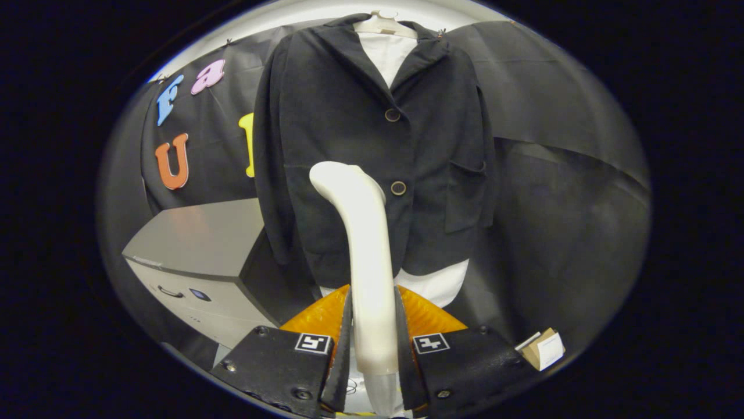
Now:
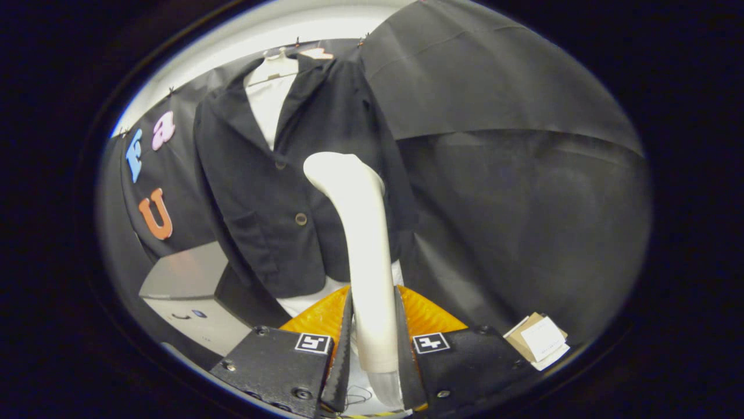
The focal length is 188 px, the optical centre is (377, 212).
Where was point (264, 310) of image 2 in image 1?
[291, 299]
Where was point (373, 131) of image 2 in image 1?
[481, 118]
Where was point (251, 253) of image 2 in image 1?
[310, 222]
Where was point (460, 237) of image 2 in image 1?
[506, 246]
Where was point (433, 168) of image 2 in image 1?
[502, 172]
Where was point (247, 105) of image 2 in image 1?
[360, 46]
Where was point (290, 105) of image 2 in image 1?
[416, 62]
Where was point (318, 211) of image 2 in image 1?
[421, 183]
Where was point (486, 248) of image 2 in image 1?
[528, 261]
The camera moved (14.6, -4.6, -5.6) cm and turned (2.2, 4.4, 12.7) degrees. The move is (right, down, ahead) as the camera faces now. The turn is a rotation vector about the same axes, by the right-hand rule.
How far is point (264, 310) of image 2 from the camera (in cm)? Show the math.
Same point in image 1: (291, 299)
Lens distortion: too large to triangulate
Depth by eye ~ 38.0 cm
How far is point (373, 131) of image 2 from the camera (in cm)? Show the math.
Same point in image 1: (481, 118)
Lens distortion: too large to triangulate
Depth by eye ~ 36.3 cm
